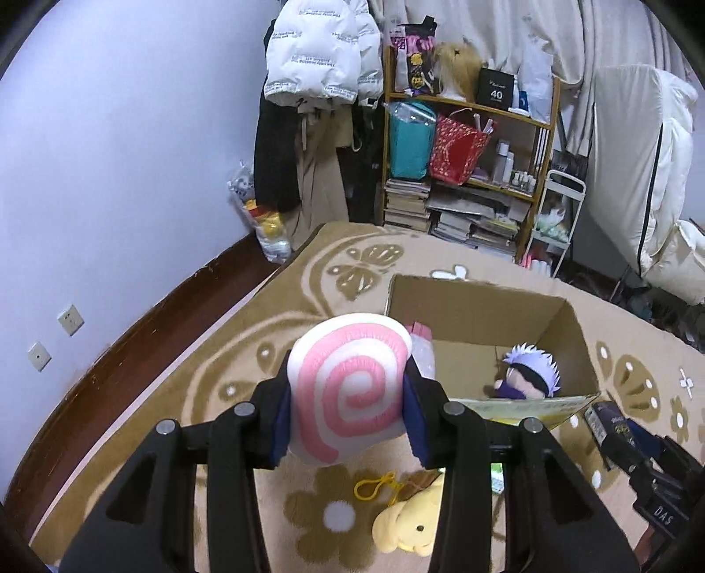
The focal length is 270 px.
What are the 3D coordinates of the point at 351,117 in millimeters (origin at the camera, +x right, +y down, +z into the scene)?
(12, -718, 993)

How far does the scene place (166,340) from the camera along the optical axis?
36.88 inches

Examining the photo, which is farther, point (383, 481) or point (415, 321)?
point (415, 321)

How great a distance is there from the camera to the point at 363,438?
90 mm

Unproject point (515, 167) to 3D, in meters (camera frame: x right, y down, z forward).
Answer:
(0.787, -0.568, 1.016)

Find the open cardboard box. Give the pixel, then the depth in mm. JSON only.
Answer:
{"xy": [569, 326], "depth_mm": 255}

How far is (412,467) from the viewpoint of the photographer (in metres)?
0.241

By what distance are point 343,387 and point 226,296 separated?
1.211 meters

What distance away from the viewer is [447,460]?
6.1 centimetres

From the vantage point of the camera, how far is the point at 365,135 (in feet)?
3.667

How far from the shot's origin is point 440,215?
1173 mm

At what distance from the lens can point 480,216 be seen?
42.33 inches

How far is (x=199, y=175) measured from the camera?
36.31 inches

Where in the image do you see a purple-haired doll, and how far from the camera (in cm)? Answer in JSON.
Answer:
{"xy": [531, 371], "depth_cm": 26.1}

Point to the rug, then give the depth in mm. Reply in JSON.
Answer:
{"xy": [246, 352], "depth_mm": 365}

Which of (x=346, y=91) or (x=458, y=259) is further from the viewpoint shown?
(x=346, y=91)

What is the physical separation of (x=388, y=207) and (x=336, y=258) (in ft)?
2.349

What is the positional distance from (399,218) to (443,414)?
1.196m

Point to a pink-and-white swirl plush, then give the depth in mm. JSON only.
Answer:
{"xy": [350, 388], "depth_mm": 91}

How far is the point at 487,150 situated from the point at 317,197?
0.795 metres
